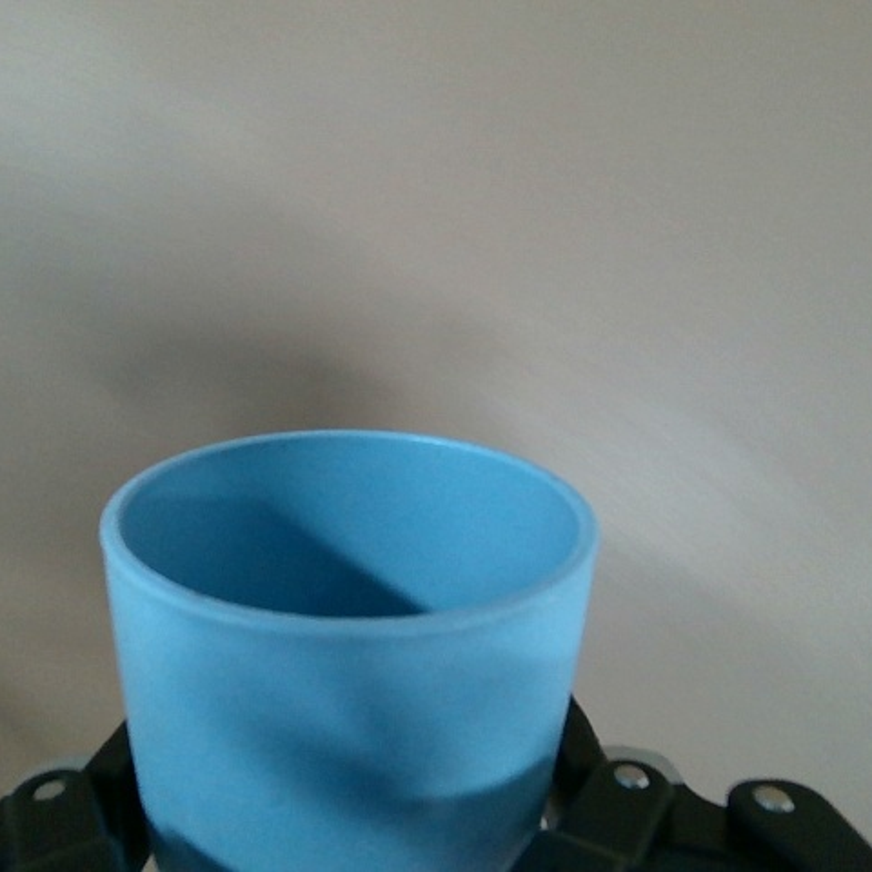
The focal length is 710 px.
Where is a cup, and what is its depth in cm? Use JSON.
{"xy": [349, 607], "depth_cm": 15.6}
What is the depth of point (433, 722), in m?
0.091
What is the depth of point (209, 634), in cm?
8.5
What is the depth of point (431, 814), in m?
0.096
